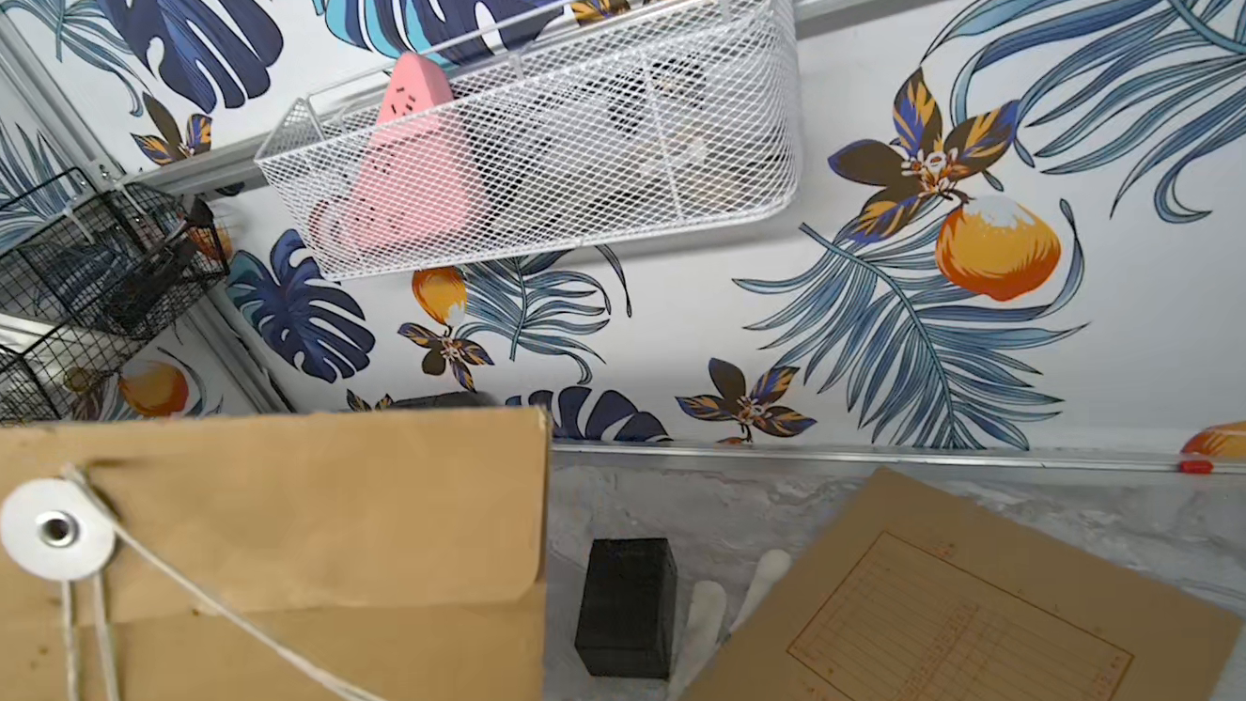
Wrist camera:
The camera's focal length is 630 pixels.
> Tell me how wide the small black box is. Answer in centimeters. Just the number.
7.8
